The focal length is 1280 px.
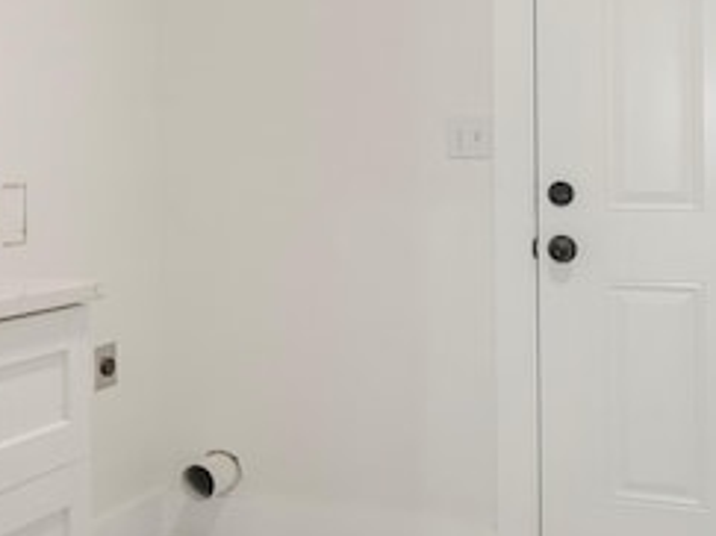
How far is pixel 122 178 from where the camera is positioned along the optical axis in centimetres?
324

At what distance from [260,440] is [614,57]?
132cm

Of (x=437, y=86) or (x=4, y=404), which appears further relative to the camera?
(x=437, y=86)

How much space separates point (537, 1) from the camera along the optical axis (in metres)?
3.09

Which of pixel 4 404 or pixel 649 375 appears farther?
pixel 649 375

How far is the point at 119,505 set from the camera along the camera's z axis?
10.7ft

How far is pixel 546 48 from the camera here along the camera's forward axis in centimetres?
309

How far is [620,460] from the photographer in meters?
3.14

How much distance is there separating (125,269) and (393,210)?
70 cm

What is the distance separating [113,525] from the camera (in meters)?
3.21

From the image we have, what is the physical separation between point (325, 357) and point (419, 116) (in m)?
0.66

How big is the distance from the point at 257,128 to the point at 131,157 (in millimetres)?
342

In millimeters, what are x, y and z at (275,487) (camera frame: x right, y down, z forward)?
(-221, 568, 3420)

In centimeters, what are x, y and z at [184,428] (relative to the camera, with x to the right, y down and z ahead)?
(-47, 43, 349)

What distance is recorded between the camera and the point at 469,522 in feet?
10.7

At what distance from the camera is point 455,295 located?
3217mm

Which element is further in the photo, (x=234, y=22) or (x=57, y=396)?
(x=234, y=22)

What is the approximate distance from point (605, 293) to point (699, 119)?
447 millimetres

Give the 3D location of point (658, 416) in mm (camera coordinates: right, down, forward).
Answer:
(664, 327, 3103)

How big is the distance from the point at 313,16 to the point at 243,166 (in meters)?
0.44

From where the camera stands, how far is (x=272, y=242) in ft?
11.1
